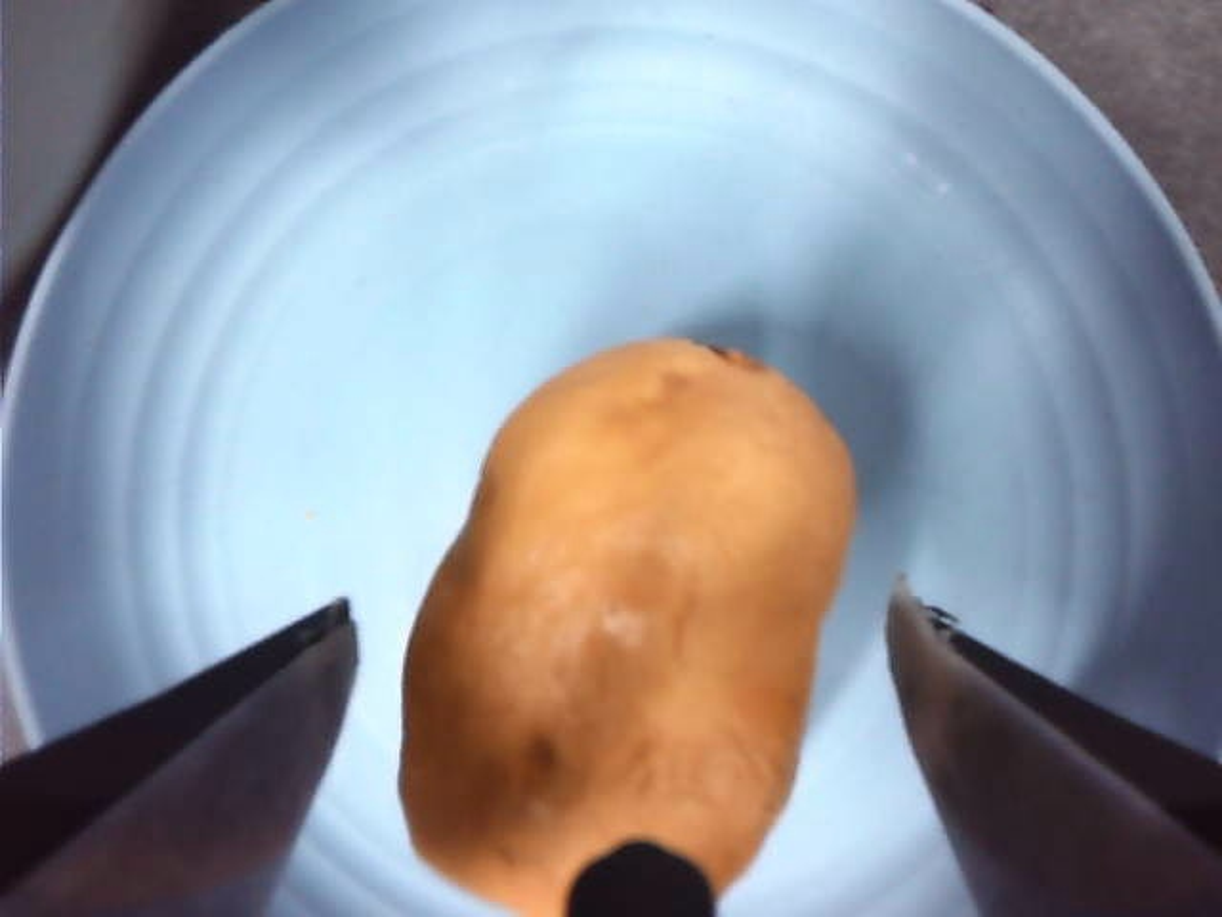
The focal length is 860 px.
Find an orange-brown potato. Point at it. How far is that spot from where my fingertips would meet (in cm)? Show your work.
Where the fingertips would meet: at (625, 622), depth ≈ 13.4 cm
Orange-brown potato: at (608, 673), depth ≈ 10.2 cm
Ahead = object depth - fingertip depth = 10.2 - 13.4 = -3.2 cm
Right of the fingertips ≈ -0.2 cm
Down from the fingertips ≈ 0.0 cm
Total distance = √(ahead² + right² + down²) = √((-3.2)² + (-0.2)² + 0.0²) = 3.2 cm
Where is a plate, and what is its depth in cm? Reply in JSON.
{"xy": [384, 211], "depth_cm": 15.3}
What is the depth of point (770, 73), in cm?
14.2
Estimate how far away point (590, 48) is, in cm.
14.5
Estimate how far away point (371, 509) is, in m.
0.160
